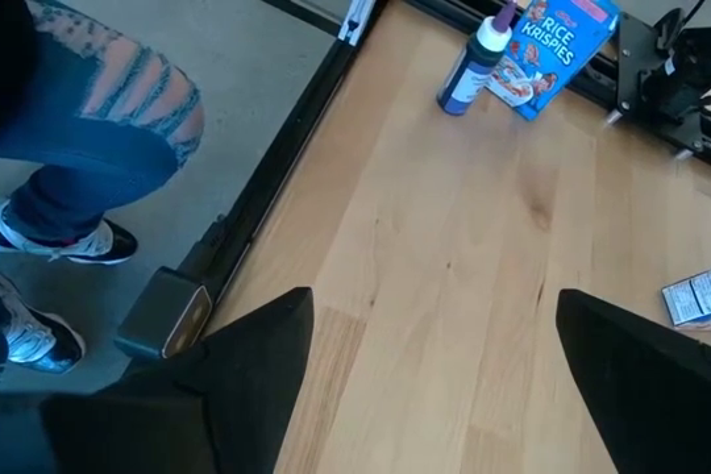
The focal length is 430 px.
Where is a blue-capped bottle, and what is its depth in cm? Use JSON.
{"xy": [482, 54], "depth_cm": 37.2}
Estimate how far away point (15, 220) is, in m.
0.75
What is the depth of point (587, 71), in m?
0.51
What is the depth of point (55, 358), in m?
0.85
